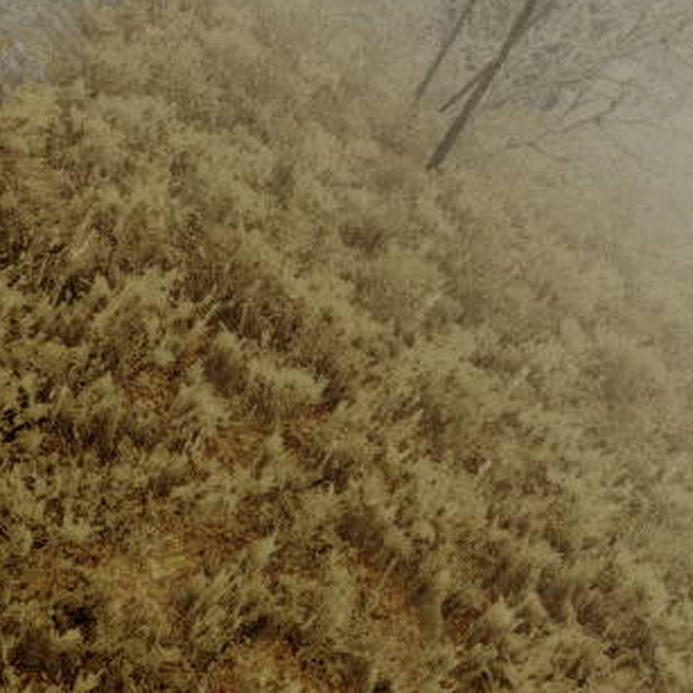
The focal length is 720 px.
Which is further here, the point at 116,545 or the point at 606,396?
the point at 606,396

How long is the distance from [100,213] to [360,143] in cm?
370

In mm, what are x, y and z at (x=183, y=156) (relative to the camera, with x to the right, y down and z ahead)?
(-1248, -1502, 5838)

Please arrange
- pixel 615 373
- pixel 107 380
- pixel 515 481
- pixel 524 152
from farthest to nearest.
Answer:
pixel 524 152
pixel 615 373
pixel 515 481
pixel 107 380

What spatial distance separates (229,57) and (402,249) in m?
3.36

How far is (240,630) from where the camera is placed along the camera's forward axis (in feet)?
11.0

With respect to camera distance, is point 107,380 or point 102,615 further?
point 107,380

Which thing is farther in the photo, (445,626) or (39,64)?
(39,64)

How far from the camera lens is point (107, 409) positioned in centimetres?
375

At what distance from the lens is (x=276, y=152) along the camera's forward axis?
7.09 m

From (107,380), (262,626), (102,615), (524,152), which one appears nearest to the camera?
(102,615)

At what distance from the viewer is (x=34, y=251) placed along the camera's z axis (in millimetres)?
4293

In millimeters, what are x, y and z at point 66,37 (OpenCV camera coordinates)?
(-2338, -2637, 6378)

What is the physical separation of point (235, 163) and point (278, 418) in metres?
2.59

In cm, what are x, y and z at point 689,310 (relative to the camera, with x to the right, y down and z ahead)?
(490, -52, 979)

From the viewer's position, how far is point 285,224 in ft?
17.5

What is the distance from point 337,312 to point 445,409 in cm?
109

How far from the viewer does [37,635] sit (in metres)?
2.80

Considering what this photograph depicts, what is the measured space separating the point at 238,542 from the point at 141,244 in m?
2.05

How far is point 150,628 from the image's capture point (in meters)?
3.13

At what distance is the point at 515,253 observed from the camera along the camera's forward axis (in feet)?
26.3

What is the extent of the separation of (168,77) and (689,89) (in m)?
16.9

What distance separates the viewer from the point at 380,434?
14.9 ft
